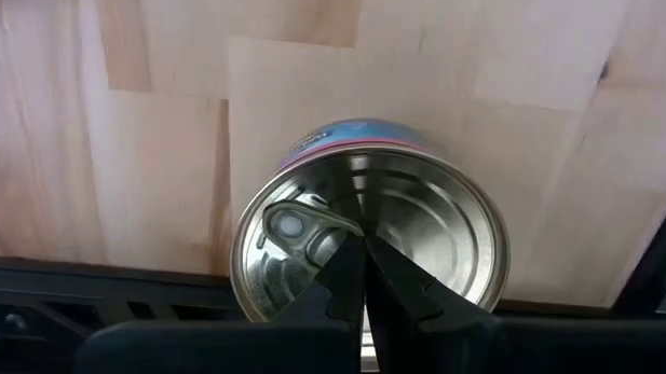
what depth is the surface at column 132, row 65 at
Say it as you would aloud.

Eleven centimetres

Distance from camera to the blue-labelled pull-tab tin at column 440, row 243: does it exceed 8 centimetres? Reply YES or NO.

YES

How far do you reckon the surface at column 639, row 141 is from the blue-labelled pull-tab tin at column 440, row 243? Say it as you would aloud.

Eight centimetres

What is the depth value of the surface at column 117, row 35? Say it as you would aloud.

Eleven centimetres

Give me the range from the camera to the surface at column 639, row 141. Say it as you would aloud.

Twelve centimetres

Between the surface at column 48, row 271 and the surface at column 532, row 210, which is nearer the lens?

The surface at column 532, row 210

